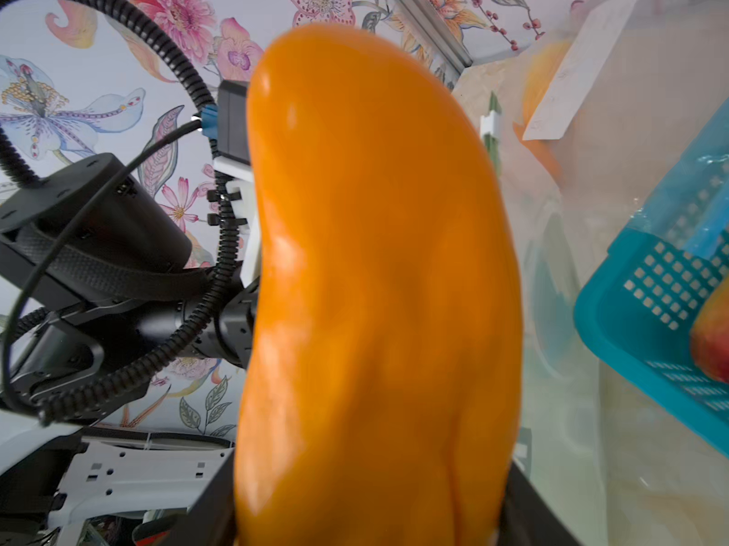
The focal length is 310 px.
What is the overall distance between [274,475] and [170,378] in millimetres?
764

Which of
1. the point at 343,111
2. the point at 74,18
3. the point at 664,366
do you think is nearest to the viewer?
the point at 343,111

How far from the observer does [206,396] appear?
2.409ft

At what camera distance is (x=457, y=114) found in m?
0.062

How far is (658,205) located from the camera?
0.204 metres

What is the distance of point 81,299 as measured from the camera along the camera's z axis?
0.154 metres

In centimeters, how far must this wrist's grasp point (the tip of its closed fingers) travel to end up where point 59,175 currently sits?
19.7

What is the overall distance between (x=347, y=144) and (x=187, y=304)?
0.161m

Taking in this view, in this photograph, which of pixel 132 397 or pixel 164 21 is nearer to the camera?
pixel 132 397

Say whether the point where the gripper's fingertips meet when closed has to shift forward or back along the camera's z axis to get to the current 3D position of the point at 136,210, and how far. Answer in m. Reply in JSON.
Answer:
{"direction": "forward", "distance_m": 0.064}

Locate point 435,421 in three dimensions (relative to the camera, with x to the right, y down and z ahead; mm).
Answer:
(14, 26, 58)

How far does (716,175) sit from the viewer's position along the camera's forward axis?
0.185m

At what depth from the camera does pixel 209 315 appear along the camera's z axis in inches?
6.81

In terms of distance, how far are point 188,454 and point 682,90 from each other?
0.705 meters

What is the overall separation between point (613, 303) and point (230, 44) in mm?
643

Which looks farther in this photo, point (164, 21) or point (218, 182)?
point (164, 21)

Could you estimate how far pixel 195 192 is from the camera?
0.584 m

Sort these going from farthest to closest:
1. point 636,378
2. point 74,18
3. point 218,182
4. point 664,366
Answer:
point 74,18, point 664,366, point 636,378, point 218,182

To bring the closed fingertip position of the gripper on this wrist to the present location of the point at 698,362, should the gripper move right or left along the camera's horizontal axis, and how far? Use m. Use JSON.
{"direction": "right", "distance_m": 0.229}

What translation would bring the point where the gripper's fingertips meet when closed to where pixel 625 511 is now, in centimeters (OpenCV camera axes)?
(20.4, 13.0, 14.4)

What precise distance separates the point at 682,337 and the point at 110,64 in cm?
77.4

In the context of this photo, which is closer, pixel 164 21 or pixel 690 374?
pixel 690 374

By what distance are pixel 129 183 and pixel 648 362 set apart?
1.078 feet

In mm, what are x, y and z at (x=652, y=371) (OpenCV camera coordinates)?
(178, 56, 183)

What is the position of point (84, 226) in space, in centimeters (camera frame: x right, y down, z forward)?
(-12.5, -2.0, 14.2)

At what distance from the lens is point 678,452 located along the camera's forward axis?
0.751 feet

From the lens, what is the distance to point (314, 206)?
0.181 feet
